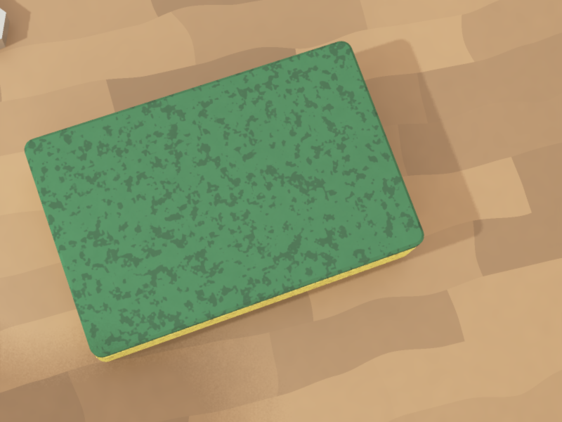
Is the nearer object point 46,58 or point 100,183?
point 100,183

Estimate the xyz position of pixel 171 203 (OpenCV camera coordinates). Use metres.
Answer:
(-0.034, -0.002, 0.342)

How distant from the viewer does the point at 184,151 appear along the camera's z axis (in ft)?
1.134

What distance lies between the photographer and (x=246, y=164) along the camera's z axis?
347 millimetres

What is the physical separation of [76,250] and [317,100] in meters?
0.090

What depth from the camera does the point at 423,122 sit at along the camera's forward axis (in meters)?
0.382

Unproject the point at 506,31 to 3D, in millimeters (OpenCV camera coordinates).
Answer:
(81, -64, 392)

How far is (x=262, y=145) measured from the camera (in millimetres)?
348

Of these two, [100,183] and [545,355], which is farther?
[545,355]

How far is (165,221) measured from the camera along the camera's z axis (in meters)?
0.341

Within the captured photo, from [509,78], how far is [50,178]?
164 mm

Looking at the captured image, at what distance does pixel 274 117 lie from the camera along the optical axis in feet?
1.150

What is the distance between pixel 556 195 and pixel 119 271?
15.4cm

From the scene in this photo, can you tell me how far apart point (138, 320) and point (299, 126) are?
80 millimetres

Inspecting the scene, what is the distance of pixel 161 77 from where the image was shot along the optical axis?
1.235ft

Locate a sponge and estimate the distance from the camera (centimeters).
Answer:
(222,199), 34.4 centimeters

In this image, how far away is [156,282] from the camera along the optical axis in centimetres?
33.7
